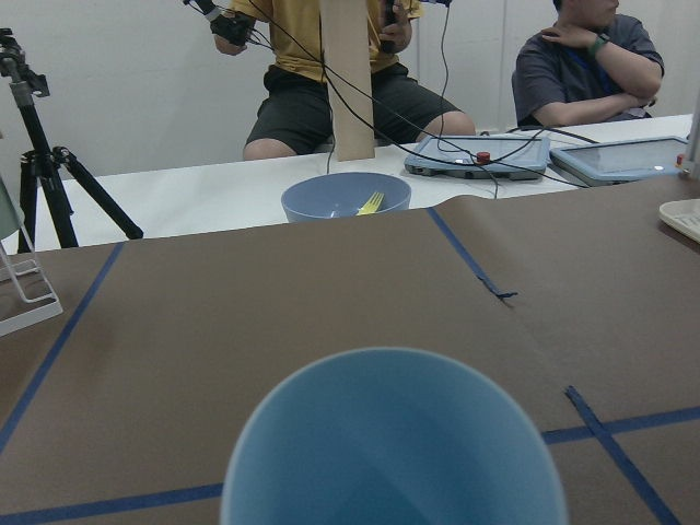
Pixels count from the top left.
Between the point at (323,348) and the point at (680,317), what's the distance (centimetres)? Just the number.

30.1

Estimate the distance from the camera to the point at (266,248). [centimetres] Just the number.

61.2

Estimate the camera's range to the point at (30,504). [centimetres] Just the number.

30.2

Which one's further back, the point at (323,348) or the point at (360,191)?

point at (360,191)

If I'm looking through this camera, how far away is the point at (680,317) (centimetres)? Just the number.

42.5

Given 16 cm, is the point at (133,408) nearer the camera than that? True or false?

False.

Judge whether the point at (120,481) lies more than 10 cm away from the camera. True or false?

True.

